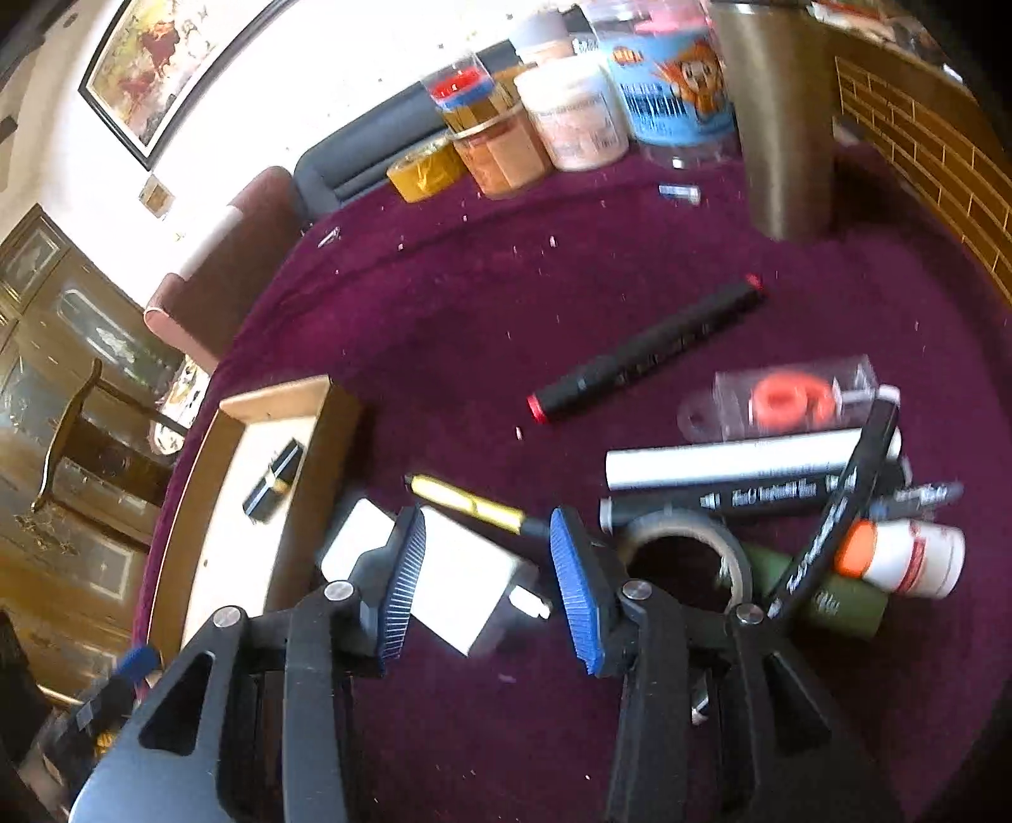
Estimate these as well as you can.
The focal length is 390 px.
The z-distance from the camera to the white tube is 13 cm.
Between the tray and the black marker, the more distant from the lens is the tray.
The black marker measures 2 cm across.
